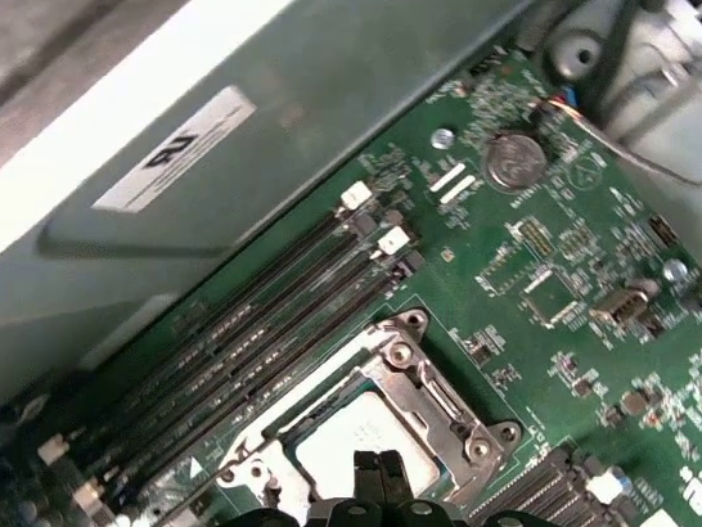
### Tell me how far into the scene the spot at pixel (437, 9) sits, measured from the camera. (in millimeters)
124 mm.

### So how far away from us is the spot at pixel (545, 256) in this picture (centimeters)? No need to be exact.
19 cm.

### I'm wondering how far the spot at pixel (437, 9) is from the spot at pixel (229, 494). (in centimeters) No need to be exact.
18 cm.

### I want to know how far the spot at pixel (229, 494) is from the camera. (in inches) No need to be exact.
8 in.

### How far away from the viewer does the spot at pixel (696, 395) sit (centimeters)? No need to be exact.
19 cm.

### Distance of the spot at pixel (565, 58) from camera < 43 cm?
Yes.

